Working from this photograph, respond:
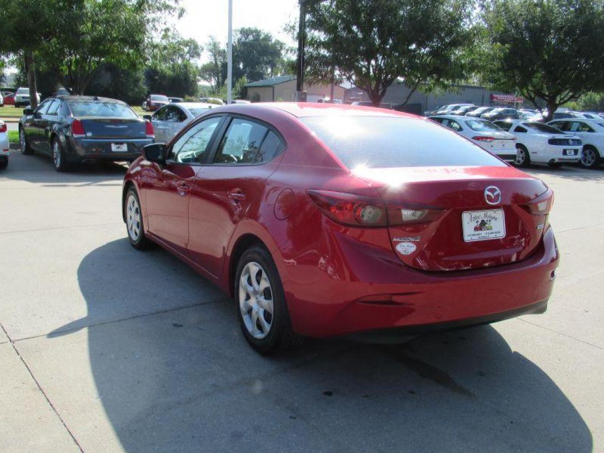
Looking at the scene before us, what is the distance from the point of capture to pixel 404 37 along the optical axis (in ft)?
58.2

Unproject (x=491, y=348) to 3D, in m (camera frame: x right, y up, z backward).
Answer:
(1.29, -0.83, -3.93)

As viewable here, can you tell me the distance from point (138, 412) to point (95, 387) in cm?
38

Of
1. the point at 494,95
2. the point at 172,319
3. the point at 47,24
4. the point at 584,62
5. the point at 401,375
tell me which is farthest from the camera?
the point at 494,95

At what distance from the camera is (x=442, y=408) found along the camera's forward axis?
314 cm

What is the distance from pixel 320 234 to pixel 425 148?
3.49 ft

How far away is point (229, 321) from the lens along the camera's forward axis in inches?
167

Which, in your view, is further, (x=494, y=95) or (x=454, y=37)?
(x=494, y=95)

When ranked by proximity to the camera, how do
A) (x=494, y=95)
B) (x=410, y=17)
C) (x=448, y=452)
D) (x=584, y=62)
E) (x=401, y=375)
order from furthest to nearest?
(x=494, y=95) > (x=584, y=62) > (x=410, y=17) > (x=401, y=375) > (x=448, y=452)

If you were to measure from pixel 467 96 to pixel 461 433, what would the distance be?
54897 mm

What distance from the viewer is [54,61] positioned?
15.7m

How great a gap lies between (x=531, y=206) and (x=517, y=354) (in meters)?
1.08

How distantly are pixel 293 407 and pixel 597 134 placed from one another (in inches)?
718

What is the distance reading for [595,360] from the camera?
380 cm

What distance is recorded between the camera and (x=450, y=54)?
18442 mm

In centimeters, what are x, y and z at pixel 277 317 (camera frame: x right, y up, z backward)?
(-15, -54, -340)

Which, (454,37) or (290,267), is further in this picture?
(454,37)

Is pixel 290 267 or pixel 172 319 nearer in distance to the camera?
pixel 290 267

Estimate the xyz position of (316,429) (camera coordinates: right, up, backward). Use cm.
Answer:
(7, -103, -290)

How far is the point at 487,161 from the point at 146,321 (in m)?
2.60

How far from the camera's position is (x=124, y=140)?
37.6ft

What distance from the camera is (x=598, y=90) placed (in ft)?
73.3

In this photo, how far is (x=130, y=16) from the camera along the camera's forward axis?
50.7 ft
